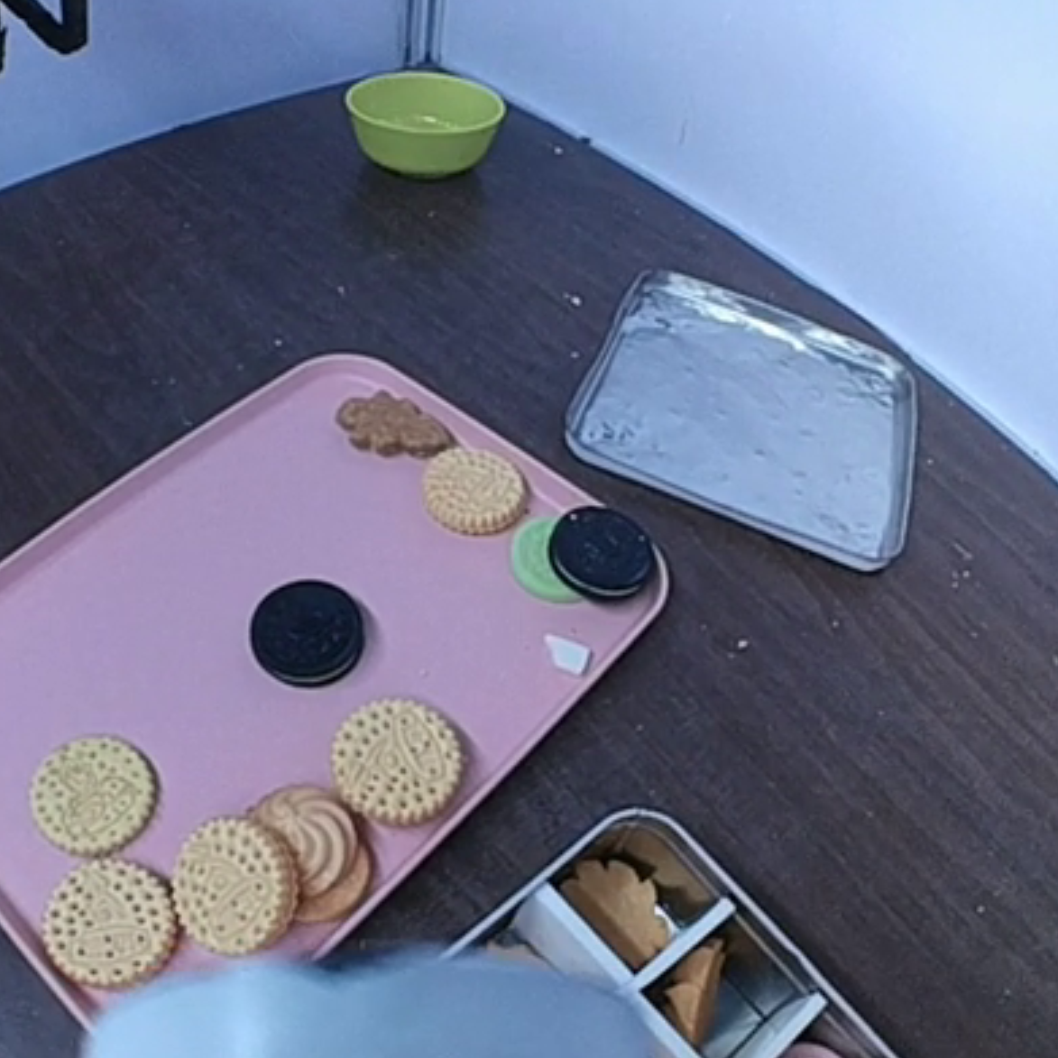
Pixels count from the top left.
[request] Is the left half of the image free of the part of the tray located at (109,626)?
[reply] no
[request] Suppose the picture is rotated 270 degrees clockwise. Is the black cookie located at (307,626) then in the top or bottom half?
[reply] bottom
